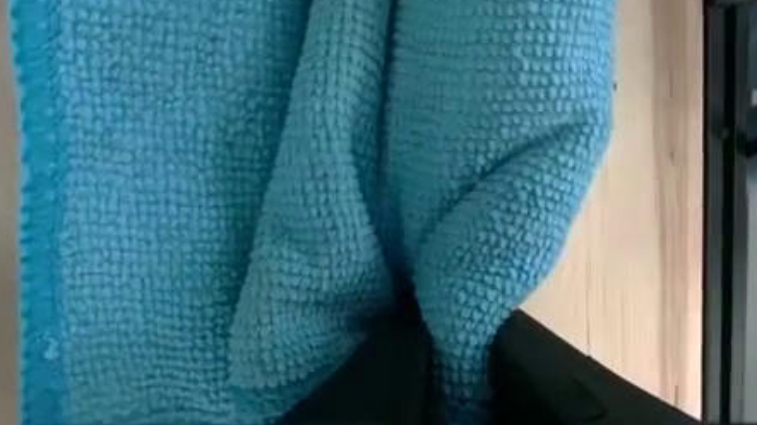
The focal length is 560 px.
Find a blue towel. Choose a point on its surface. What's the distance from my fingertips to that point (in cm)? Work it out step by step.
Where the fingertips would meet: pixel (446, 317), depth: about 11.0 cm
Blue towel: pixel (315, 71), depth: about 9.0 cm
Forward = object depth - fingertip depth = 9.0 - 11.0 = -2.0 cm
Right of the fingertips: about -2.3 cm
Down from the fingertips: about -4.3 cm
Distance = sqrt(forward^2 + right^2 + down^2) = sqrt((-2.0)^2 + (-2.3)^2 + (-4.3)^2) = 5.3 cm
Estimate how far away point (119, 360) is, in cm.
8.8
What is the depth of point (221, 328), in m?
0.094
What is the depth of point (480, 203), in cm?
8.5
